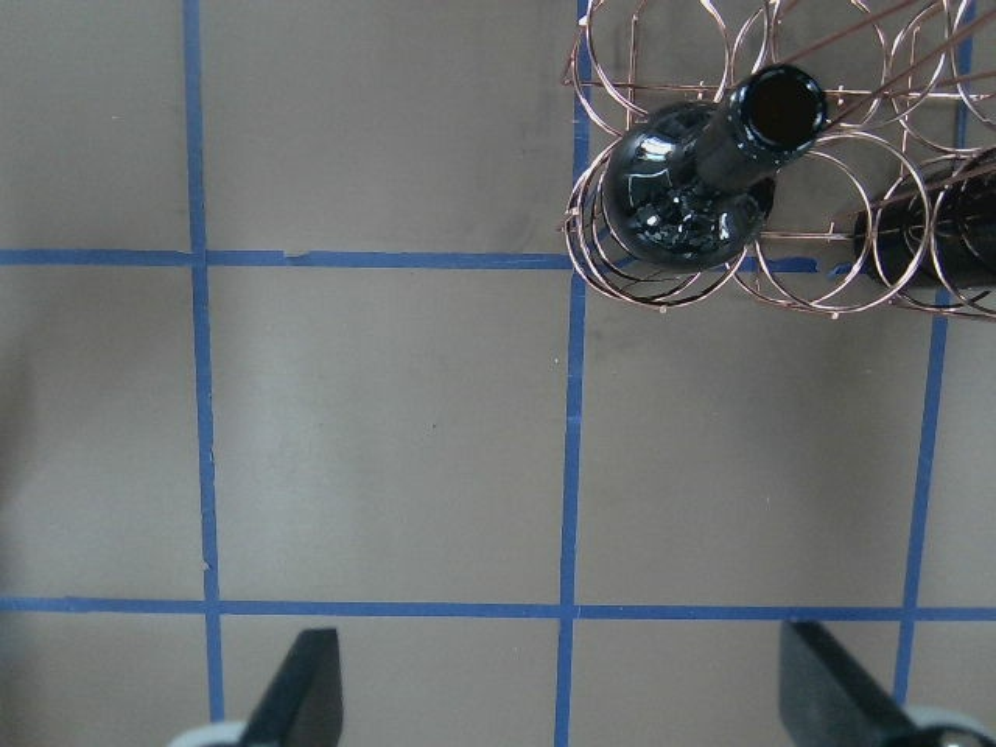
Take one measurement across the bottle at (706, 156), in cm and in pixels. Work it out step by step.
True span ≈ 5.9 cm
Edges: (647, 121), (773, 196)
Span in pixels = √((773 − 647)² + (196 − 121)²) = 147 px
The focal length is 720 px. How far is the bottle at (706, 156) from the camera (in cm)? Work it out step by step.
Distance from the camera = focal length × true span ÷ span in pixels = 720 × 5.9 ÷ 147 = 28.9 cm
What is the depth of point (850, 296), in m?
0.46
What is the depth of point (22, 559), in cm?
49.1
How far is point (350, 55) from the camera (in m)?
0.44
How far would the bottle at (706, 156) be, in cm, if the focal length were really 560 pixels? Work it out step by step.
Distance from the camera = focal length × true span ÷ span in pixels = 560 × 5.9 ÷ 147 = 22.5 cm
